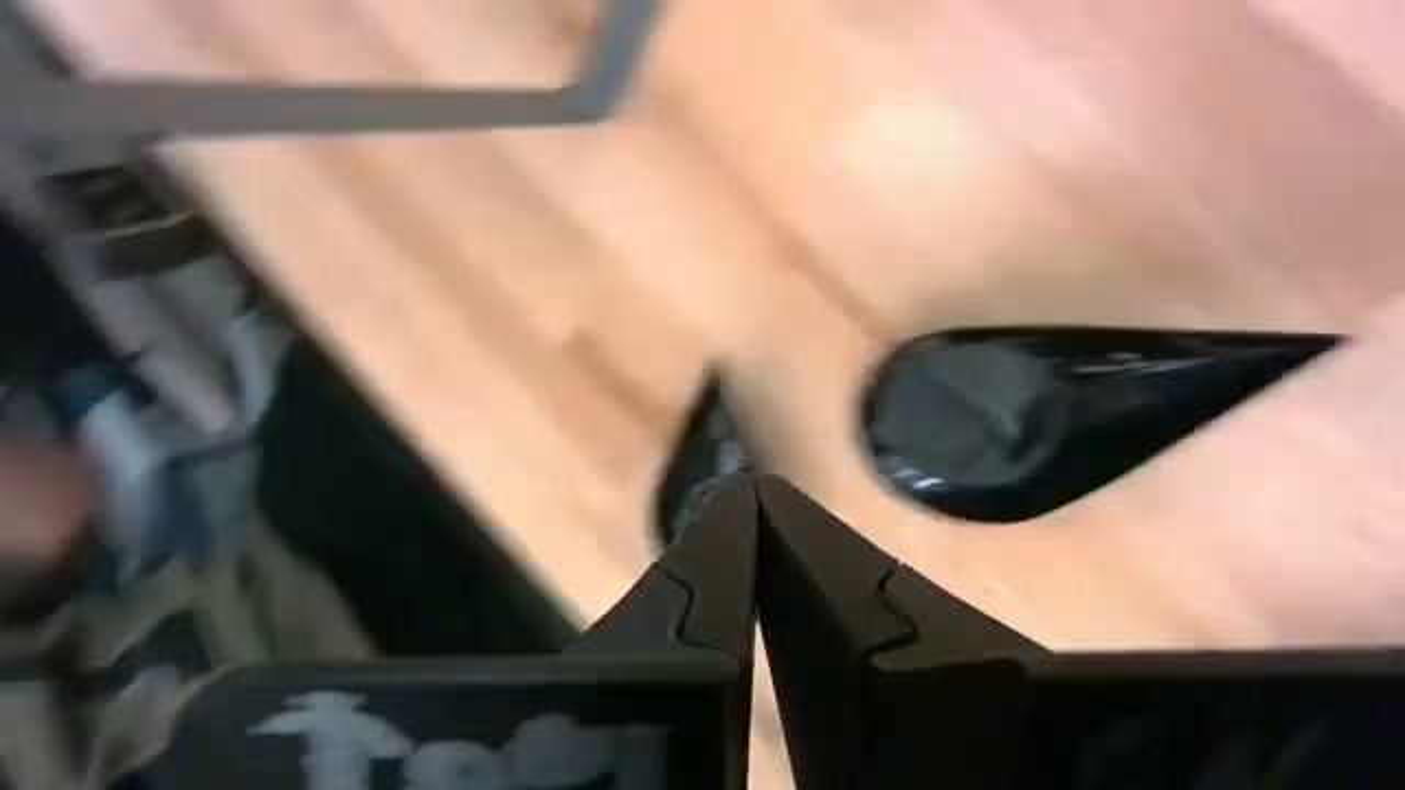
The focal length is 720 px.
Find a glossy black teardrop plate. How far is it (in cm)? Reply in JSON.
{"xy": [1017, 415], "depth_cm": 15.6}
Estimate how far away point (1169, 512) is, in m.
0.157
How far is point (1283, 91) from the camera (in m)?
0.124
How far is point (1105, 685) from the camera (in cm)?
3.4
